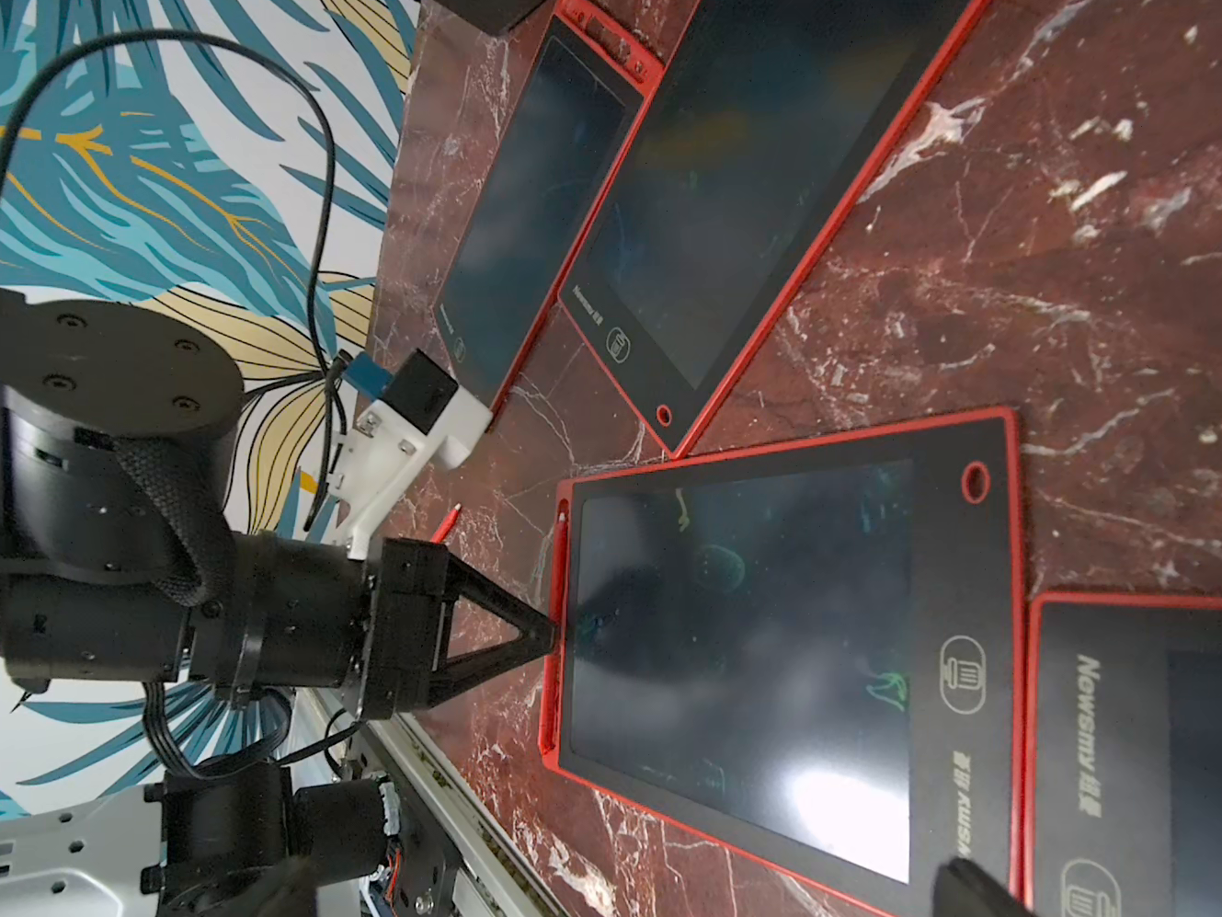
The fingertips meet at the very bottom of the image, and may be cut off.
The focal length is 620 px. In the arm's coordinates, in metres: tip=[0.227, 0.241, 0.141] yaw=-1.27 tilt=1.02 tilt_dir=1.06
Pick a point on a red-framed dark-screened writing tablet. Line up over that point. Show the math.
Red-framed dark-screened writing tablet: at (778, 681)
Where the gripper would land: (955, 793)
Error right in the image ≈ -0.058 m
Error up in the image ≈ 0.029 m
Image right, in the arm's axes = (cos(yaw), sin(yaw)) = (cos(-1.27), sin(-1.27)) = (0.296, -0.955)
Image up, in the arm's axes = (-sin(yaw), cos(yaw)) = (0.955, 0.296)
Move = error right × image right + error up × image up = -0.058 × (0.296, -0.955) + 0.029 × (0.955, 0.296) = (0.011, 0.064) m
Goal = tip + move = (0.227, 0.241) + (0.011, 0.064) = (0.238, 0.305) m
Distance to move = √(0.011² + 0.064²) = 0.065 m
Lined up already (within 0.02 m)? 0.065 ≥ 0.02, so no
